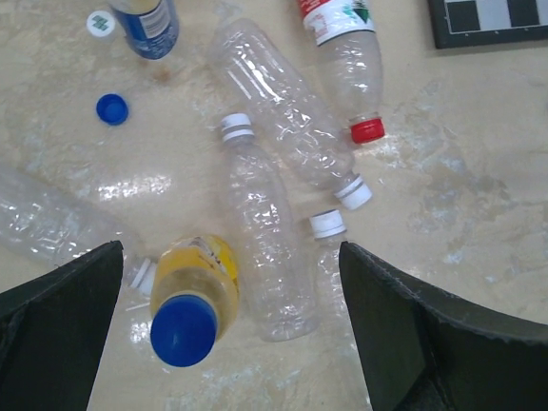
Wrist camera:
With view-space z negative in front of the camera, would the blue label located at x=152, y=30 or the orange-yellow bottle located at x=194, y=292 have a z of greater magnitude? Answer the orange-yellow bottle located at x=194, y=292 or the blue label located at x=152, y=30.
the blue label
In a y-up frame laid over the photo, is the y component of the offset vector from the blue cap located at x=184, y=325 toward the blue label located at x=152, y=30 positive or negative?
positive
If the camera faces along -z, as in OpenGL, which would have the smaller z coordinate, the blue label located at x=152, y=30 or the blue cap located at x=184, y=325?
the blue label
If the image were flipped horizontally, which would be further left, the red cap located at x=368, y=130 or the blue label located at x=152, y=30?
the red cap
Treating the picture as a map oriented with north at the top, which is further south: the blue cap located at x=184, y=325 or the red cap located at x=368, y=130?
the blue cap
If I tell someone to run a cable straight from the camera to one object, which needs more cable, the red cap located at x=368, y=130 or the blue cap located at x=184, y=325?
the red cap
